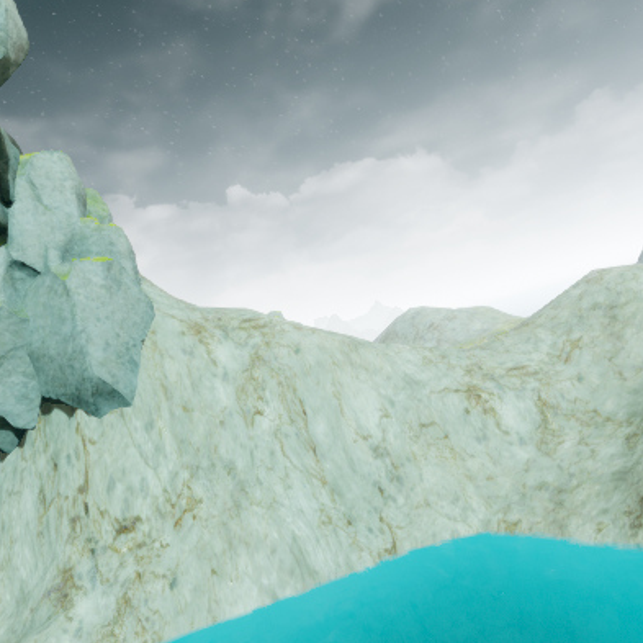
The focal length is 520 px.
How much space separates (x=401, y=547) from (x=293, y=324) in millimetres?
10662

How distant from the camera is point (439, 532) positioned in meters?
18.8

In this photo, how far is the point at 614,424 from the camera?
1916 centimetres

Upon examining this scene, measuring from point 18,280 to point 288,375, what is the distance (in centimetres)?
1182

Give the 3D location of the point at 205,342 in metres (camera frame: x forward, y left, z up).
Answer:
(22.89, 5.15, -0.97)

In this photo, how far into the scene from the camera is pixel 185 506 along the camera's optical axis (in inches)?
757

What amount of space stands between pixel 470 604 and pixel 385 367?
31.9ft

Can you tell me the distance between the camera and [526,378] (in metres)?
22.5

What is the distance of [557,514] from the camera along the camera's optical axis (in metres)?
17.4

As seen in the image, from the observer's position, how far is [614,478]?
56.3 feet

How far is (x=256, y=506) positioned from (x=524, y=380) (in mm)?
12242

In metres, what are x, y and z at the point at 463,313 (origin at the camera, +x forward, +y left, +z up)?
(55.71, -14.88, 0.76)

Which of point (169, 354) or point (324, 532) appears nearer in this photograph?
point (324, 532)

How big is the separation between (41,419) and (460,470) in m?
17.1

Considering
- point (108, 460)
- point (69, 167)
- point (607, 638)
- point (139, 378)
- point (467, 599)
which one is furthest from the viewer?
point (69, 167)

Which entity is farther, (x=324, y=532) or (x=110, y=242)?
(x=110, y=242)

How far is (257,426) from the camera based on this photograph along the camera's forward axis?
2085 centimetres

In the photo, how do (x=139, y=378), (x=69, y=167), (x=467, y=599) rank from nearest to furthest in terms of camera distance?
(x=467, y=599) → (x=139, y=378) → (x=69, y=167)

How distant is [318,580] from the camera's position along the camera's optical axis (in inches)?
703

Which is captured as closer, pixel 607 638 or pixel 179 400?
pixel 607 638

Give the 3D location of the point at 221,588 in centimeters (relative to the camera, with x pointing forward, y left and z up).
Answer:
(1754, 342, -909)

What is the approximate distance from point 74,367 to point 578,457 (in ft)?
62.8

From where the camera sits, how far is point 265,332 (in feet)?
77.5
